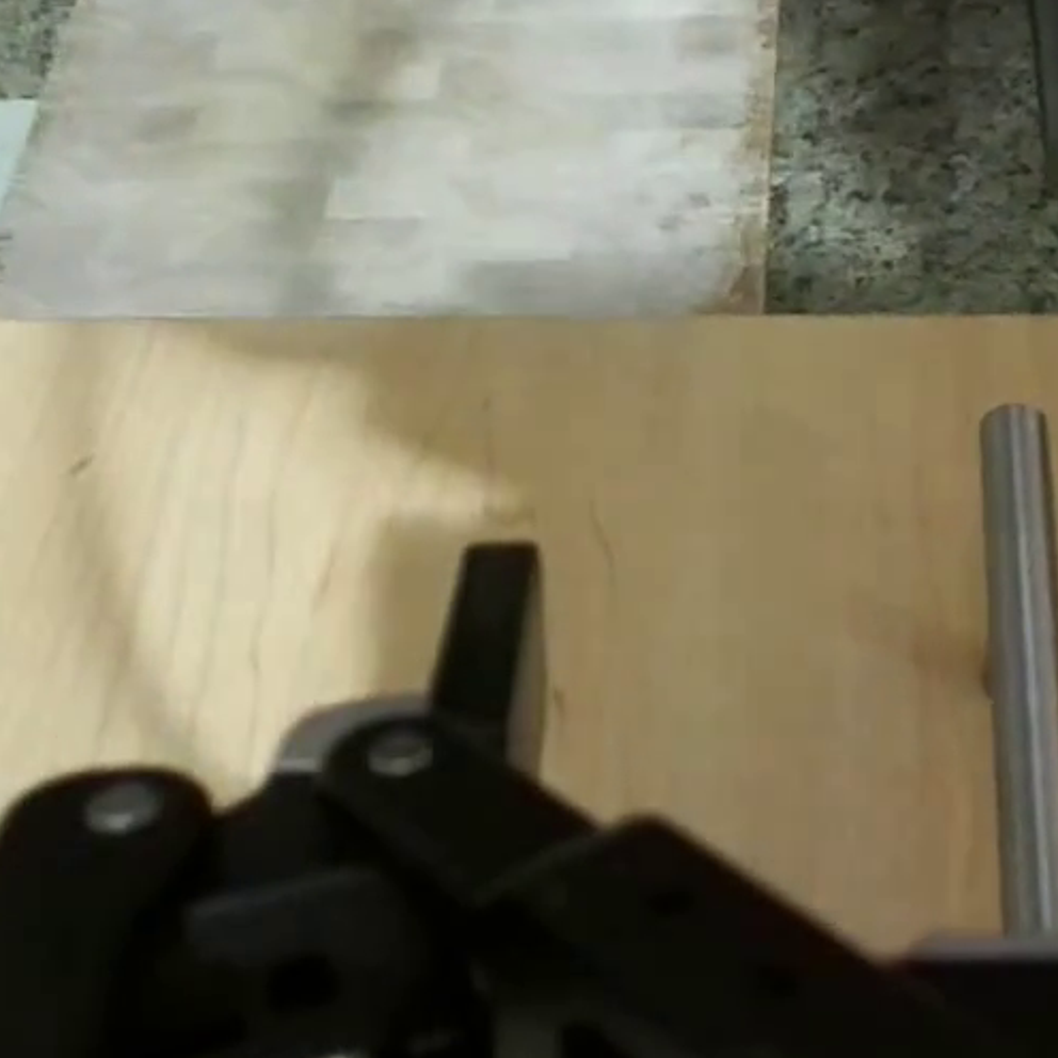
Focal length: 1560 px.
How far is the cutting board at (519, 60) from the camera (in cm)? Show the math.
True span ≈ 37.9 cm
Edge pixels: (51, 62), (776, 59)
Span in the image = √((776 - 51)² + (62 - 59)²) = 725 px
Depth = focal length × true span / span in the image = 1560 × 37.9 / 725 = 81.6 cm
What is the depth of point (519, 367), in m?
0.333
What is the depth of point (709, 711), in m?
0.277
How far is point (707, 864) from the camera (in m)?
0.095
